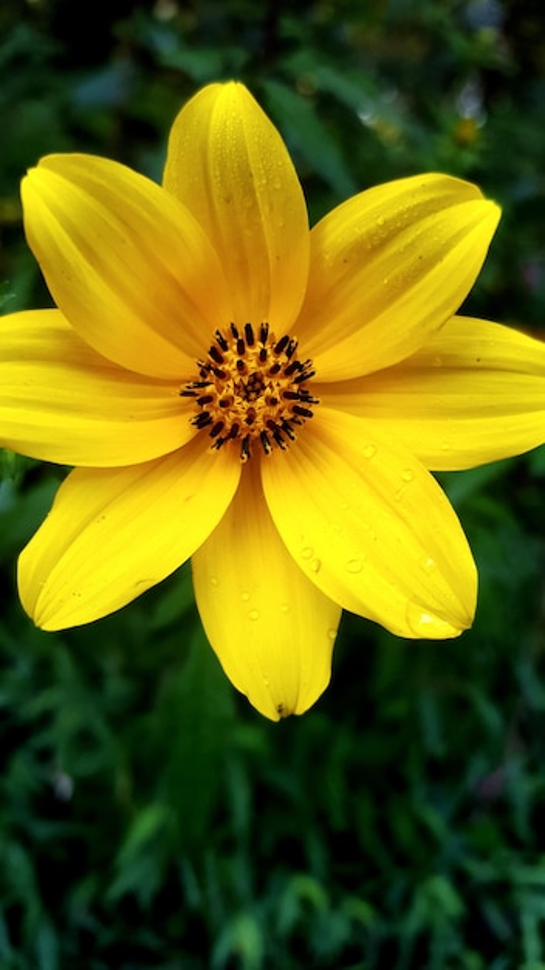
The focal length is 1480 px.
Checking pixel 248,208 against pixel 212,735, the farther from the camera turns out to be pixel 212,735.
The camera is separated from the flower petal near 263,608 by 13.0 cm.
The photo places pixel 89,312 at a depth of 12.8 cm.
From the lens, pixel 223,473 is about 13.6 cm away.
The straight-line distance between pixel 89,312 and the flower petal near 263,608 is 3.0 cm.
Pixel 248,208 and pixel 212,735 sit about 5.9 cm from each other.
